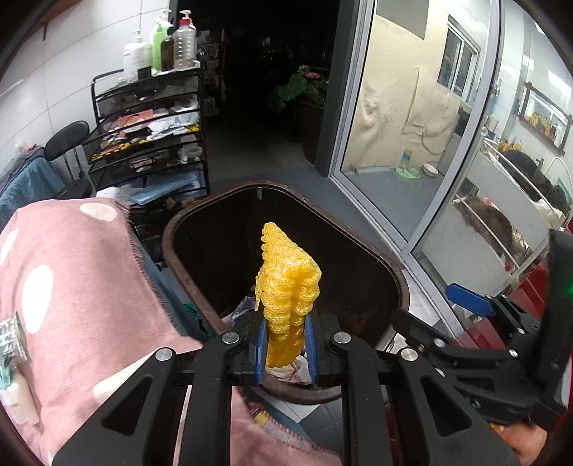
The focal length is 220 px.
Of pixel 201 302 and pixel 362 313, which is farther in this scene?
pixel 362 313

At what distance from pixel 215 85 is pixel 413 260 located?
9.906 ft

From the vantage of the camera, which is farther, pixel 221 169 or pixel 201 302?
pixel 221 169

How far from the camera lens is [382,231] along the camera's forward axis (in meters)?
1.220

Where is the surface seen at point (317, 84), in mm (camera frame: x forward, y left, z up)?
(1667, -282, 1467)

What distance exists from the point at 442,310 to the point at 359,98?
52.09 inches

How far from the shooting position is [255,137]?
7.061 ft

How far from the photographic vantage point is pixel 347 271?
0.314m

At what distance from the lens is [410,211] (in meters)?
1.361

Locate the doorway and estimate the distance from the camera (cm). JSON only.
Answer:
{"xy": [258, 89], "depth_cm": 282.6}

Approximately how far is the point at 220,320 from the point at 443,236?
1072mm

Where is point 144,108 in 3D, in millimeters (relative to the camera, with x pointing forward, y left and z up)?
(434, 402, 372)

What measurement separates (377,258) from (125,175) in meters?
0.586

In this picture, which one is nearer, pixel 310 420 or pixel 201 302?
pixel 201 302

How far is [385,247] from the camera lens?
1.150 meters

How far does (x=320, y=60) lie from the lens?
1843 millimetres

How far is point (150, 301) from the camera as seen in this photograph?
192 mm

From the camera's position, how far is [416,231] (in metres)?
0.958
